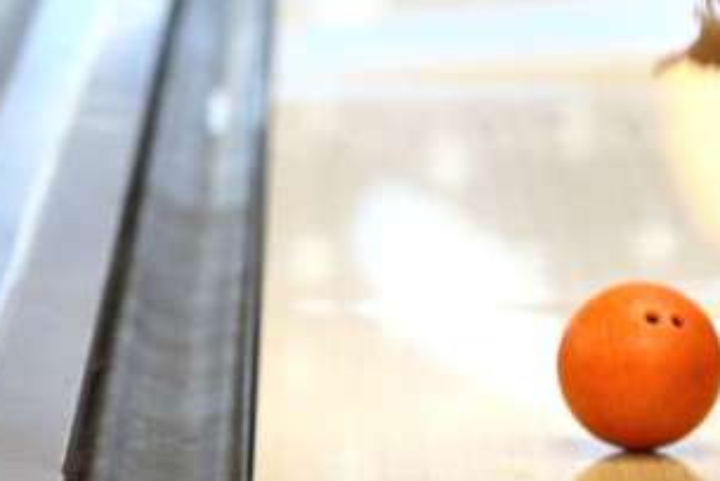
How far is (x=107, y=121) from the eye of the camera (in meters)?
7.75

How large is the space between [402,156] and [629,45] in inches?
50.0

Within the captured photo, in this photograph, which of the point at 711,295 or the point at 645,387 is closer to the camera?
the point at 645,387

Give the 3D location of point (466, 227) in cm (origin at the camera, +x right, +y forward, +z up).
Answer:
(16, 689, 2)

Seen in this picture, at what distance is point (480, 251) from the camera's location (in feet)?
21.9

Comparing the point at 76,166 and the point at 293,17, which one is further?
the point at 293,17

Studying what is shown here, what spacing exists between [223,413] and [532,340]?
18.8 inches

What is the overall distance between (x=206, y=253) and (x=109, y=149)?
0.53m

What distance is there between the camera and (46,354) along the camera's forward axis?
577cm

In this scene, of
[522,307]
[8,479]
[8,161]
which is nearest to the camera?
[8,479]

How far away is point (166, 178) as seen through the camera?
7542mm

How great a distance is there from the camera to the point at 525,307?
6273 millimetres

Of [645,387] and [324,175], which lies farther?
[324,175]

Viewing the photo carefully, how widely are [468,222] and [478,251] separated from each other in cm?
25

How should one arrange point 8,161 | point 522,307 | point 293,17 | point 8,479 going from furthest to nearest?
1. point 293,17
2. point 8,161
3. point 522,307
4. point 8,479

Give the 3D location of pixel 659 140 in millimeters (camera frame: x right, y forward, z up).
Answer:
(513, 7642, 172)

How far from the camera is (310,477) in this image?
205 inches

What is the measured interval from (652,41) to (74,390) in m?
3.38

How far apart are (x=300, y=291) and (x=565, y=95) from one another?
1841 millimetres

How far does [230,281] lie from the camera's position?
677 centimetres

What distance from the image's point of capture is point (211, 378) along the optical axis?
240 inches

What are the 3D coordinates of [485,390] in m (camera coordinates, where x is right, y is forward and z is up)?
(0.16, 5.75, -0.19)

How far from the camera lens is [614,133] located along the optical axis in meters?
7.72
